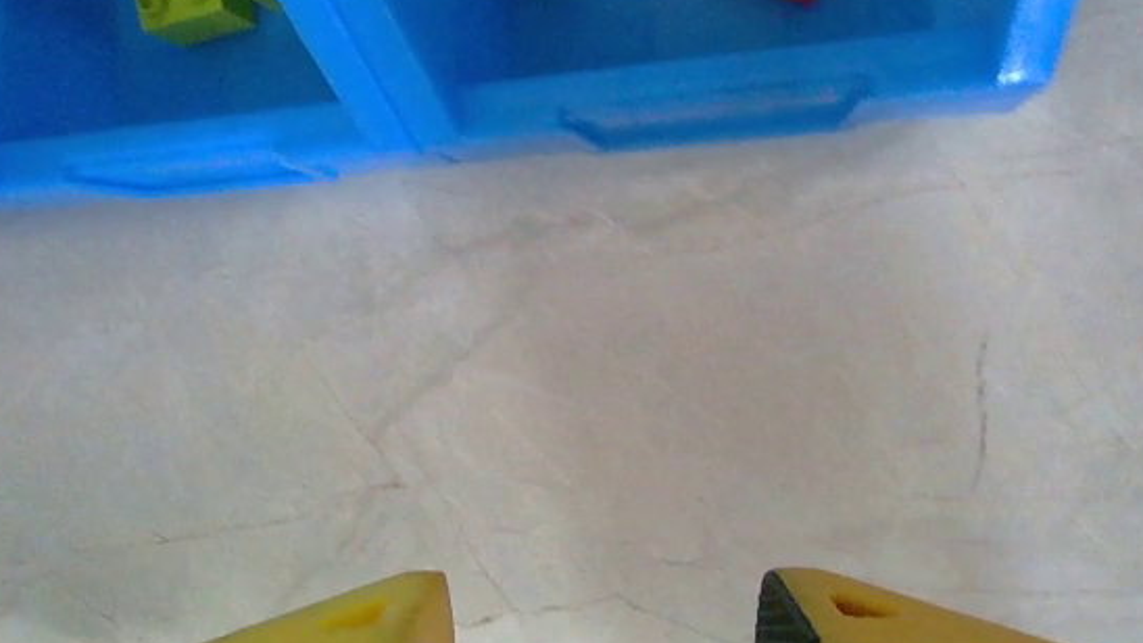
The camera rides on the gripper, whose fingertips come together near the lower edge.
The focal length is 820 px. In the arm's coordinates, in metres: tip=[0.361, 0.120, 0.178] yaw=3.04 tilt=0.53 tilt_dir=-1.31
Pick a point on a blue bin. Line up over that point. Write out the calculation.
Blue bin: pixel (666, 105)
Where the gripper would land: (711, 435)
Offset right in the picture ≈ -0.005 m
Offset up in the picture ≈ 0.087 m
Picture right, in the arm's axes = (cos(yaw), sin(yaw)) = (cos(3.04), sin(3.04)) = (-0.995, 0.101)
Picture up, in the arm's axes = (-sin(yaw), cos(yaw)) = (-0.101, -0.995)
Move = offset right * picture right + offset up * picture up = -0.005 * (-0.995, 0.101) + 0.087 * (-0.101, -0.995) = (-0.004, -0.087) m
Target = tip + move = (0.361, 0.120) + (-0.004, -0.087) = (0.357, 0.033) m
Length of the move = sqrt((-0.004)^2 + (-0.087)^2) = 0.087 m
Lined up already (within 0.02 m)? 0.087 >= 0.02, so no
